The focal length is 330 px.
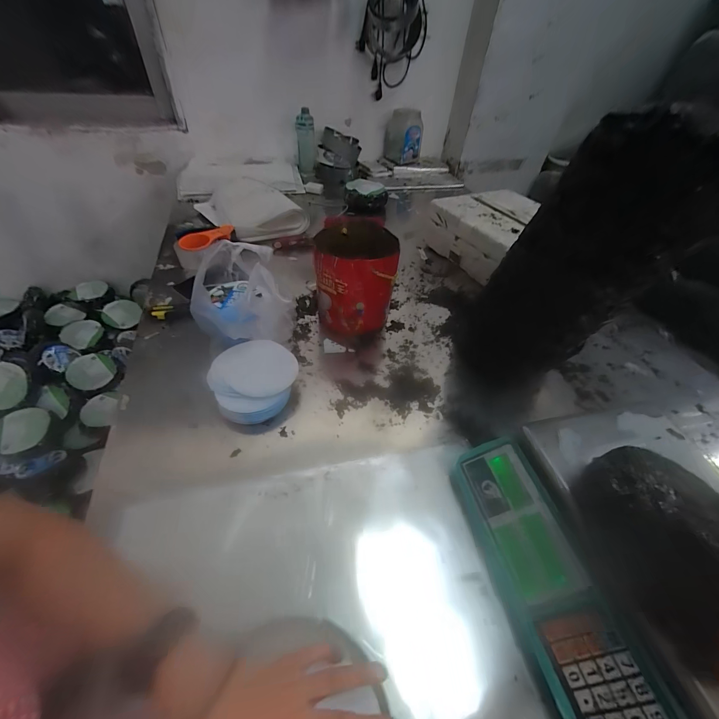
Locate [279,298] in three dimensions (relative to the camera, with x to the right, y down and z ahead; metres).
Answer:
(-0.138, -0.106, 0.562)

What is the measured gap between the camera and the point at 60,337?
1320 mm

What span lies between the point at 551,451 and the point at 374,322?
0.409 m

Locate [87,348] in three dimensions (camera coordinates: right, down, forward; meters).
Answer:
(-1.101, -0.045, 1.318)

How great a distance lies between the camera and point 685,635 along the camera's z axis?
0.301m

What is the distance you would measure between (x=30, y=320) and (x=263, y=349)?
1.410 metres

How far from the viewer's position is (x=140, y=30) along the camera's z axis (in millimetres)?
1025

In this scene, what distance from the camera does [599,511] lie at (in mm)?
374

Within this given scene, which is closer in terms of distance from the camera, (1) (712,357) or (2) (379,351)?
(2) (379,351)

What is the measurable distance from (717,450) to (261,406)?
2.608 feet

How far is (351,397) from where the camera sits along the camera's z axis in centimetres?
59.8

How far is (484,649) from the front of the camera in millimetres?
373

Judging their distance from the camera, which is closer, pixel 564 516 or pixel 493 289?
pixel 564 516

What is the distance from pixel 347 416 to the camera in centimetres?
57.5

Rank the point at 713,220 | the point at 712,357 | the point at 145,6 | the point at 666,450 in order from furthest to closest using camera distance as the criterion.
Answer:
the point at 712,357
the point at 145,6
the point at 666,450
the point at 713,220

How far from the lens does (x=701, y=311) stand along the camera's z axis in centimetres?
112.2

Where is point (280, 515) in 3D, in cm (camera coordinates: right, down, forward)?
(-10.9, 21.4, 44.9)

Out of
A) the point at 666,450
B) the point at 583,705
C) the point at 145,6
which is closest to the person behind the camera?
the point at 583,705

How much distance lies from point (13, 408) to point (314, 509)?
1.160m

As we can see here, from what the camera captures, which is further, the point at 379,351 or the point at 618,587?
the point at 379,351

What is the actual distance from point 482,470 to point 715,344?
4.065 ft

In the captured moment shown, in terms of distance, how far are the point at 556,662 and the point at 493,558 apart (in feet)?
0.336

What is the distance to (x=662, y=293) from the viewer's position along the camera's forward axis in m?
1.173
